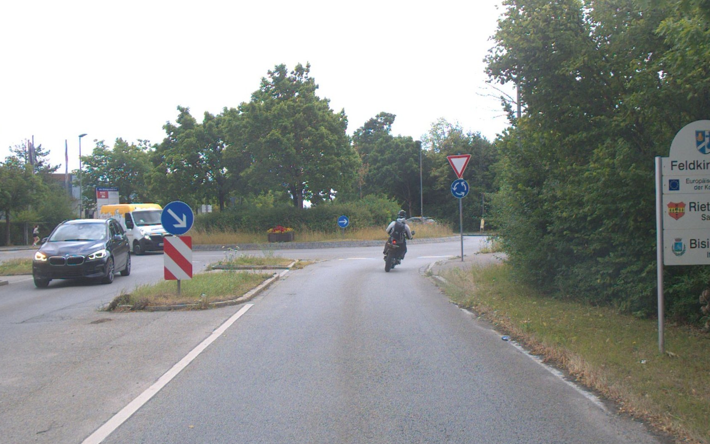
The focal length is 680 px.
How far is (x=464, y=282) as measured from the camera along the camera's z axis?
49.1ft

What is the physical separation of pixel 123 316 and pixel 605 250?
7.99 metres

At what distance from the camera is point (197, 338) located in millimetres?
8739

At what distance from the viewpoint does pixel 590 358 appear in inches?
281

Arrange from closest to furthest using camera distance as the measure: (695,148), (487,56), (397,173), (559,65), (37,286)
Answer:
(695,148)
(559,65)
(487,56)
(37,286)
(397,173)

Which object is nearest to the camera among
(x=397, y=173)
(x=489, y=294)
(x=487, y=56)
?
(x=487, y=56)

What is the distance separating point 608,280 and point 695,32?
5.20 meters

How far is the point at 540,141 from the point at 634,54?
4373 millimetres

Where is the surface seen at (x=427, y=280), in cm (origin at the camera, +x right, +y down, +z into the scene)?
(183, 140, 1709)

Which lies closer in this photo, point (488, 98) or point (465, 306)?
point (465, 306)

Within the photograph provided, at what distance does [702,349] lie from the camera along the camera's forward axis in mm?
7992

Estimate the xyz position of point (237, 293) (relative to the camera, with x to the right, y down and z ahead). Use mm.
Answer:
(-2330, 1344, 13383)

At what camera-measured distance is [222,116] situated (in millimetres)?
43471

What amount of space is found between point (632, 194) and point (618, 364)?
138 inches

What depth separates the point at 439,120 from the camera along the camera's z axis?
218ft

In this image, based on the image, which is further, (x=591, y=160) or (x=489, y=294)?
(x=489, y=294)

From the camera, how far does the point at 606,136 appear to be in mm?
10941

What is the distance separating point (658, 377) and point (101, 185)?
6240 centimetres

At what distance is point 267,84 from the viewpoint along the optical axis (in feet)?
130

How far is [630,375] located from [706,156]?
2.77 m

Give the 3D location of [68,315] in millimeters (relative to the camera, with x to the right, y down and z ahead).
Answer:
(-4852, 1512, 11492)

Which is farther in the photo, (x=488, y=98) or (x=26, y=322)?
(x=488, y=98)

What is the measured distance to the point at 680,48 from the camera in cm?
676
